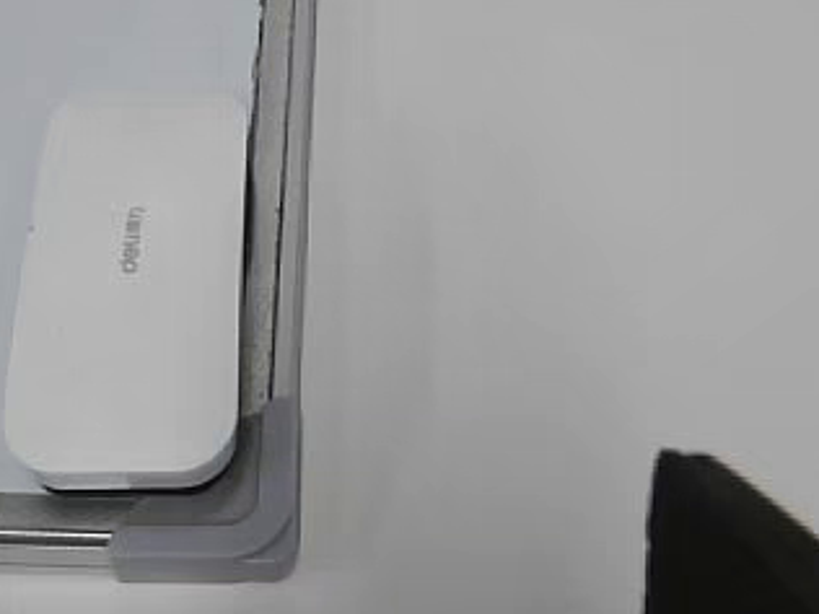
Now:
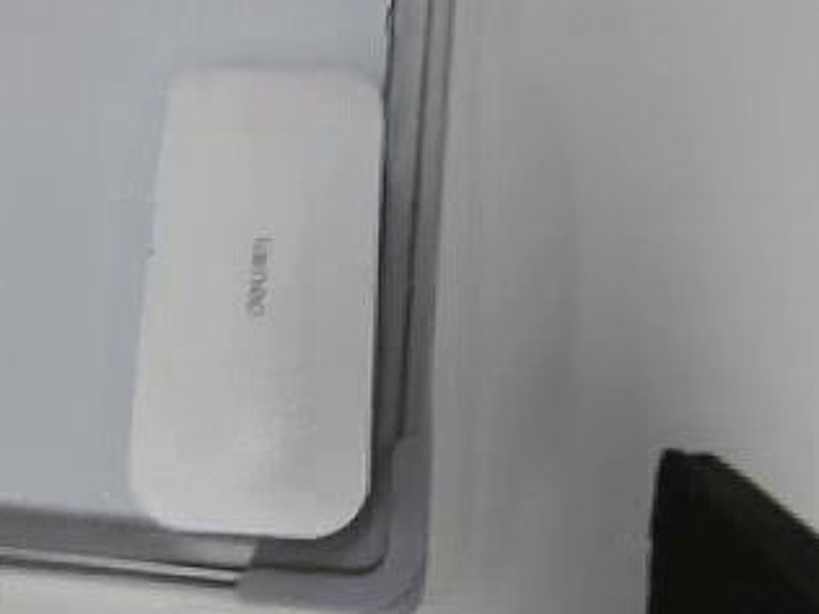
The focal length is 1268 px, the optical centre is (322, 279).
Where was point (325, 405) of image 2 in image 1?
[193, 351]
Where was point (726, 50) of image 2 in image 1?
[559, 87]
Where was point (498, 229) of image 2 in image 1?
[362, 233]
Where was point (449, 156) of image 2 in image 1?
[315, 177]
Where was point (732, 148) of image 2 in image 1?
[570, 162]
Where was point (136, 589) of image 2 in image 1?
[6, 566]
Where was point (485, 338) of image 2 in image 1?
[353, 323]
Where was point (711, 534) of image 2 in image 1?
on the gripper
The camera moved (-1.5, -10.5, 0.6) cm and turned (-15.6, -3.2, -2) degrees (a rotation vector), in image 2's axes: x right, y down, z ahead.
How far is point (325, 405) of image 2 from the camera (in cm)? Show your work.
Same point in image 1: (193, 351)
Lens distortion: small
Without the rotation = (193, 351) rotated by (15.6, 3.2, 2) degrees = (266, -2)
Shift in y = -2 - 405 = -407 px
Pixels from centre = -2 - 279 = -281 px
Depth = (focal length × move down - pixels from centre × move ahead) / shift = (1268 × (-10.5) - (-281) × 0.6) / (-407) = (-13314 - (-168.6)) / (-407) = -13145.4 / (-407) = 32.3 cm
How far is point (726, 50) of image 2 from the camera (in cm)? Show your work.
Same point in image 1: (559, 87)
Lens distortion: small
Without the rotation = (559, 87) rotated by (15.6, 3.2, 2) degrees = (670, -285)
Shift in y = -285 - 50 = -335 px
Pixels from centre = -285 - 279 = -564 px
Depth = (focal length × move down - pixels from centre × move ahead) / shift = (1268 × (-10.5) - (-564) × 0.6) / (-335) = (-13314 - (-338.4)) / (-335) = -12975.6 / (-335) = 38.7 cm
